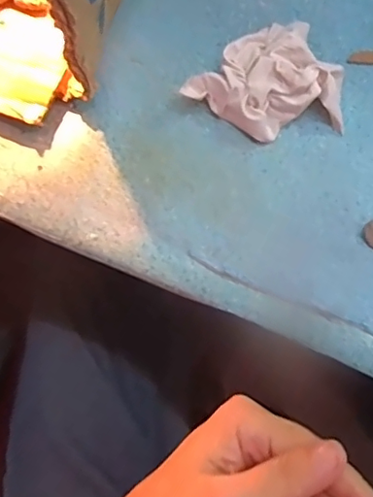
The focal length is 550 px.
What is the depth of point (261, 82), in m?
0.339
